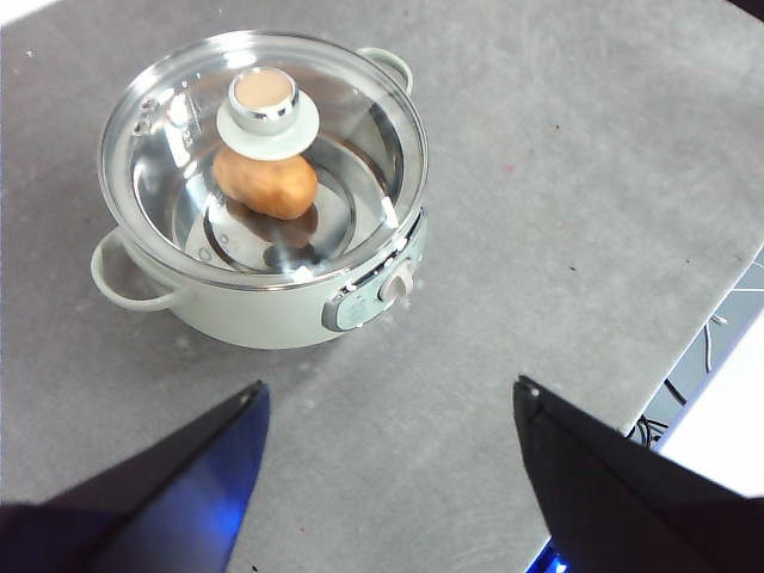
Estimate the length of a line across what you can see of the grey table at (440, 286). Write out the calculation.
Physical size ≈ 69.4 cm
Edge pixels: (7, 286), (731, 286)
Size in pixels = 731 - 7 = 724 px
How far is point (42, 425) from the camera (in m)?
0.439
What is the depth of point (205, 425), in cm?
10.3
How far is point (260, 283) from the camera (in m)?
0.361
